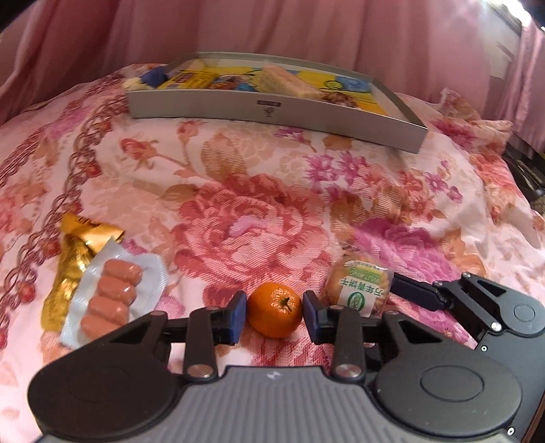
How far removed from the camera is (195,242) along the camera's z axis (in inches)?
7.74

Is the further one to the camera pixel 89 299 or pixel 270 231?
pixel 270 231

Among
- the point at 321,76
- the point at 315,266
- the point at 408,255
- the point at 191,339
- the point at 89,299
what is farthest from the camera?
the point at 321,76

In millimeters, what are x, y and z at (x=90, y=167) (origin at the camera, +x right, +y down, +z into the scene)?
(-200, -74, 213)

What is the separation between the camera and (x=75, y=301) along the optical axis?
0.436 feet

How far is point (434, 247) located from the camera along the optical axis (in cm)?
24.1

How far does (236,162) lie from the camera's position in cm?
22.5

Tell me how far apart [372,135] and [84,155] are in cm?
32.2

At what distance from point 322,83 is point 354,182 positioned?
0.265 m

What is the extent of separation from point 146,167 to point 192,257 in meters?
0.108

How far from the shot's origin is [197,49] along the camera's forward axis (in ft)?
1.547

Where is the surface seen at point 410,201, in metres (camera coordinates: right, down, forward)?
(0.150, -0.038, 0.248)

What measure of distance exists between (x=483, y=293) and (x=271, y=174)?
20.5 cm

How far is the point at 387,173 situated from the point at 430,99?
0.351 meters

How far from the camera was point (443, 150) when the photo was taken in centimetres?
28.3

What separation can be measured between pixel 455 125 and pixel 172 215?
50.9cm

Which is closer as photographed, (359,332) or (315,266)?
(359,332)

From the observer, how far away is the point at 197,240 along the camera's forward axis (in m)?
0.198

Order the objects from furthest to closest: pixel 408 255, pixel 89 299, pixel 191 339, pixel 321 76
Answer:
pixel 321 76, pixel 408 255, pixel 89 299, pixel 191 339

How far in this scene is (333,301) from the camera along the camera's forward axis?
0.179 metres

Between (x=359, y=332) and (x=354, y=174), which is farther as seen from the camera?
(x=354, y=174)

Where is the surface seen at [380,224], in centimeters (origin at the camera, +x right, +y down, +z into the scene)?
(10.9, -1.2, 24.3)

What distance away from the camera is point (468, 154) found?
13.65 inches
